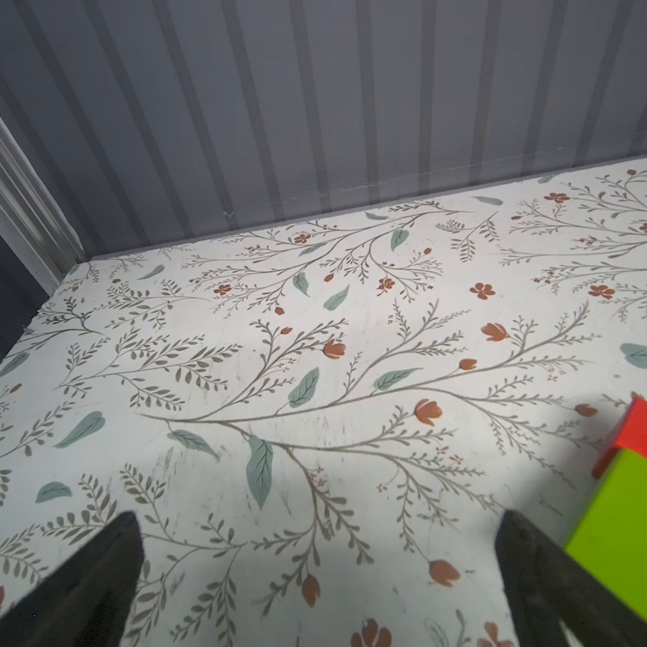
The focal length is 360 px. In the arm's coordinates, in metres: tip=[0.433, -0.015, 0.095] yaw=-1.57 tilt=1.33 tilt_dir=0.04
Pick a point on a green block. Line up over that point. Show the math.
Green block: at (634, 533)
Spot straight below the gripper: (348, 615)
Error right in the image ≈ 0.104 m
Error up in the image ≈ 0.011 m
Image right, in the arm's axes = (cos(yaw), sin(yaw)) = (cos(-1.57), sin(-1.57)) = (0.001, -1.000)
Image up, in the arm's axes = (-sin(yaw), cos(yaw)) = (1.000, 0.001)
Move = error right × image right + error up × image up = 0.104 × (0.001, -1.000) + 0.011 × (1.000, 0.001) = (0.011, -0.104) m
Goal = tip + move = (0.433, -0.015) + (0.011, -0.104) = (0.444, -0.119) m
Distance to move = √(0.011² + (-0.104)²) = 0.105 m
Lined up before the move (within 0.02 m)? 0.105 ≥ 0.02, so no
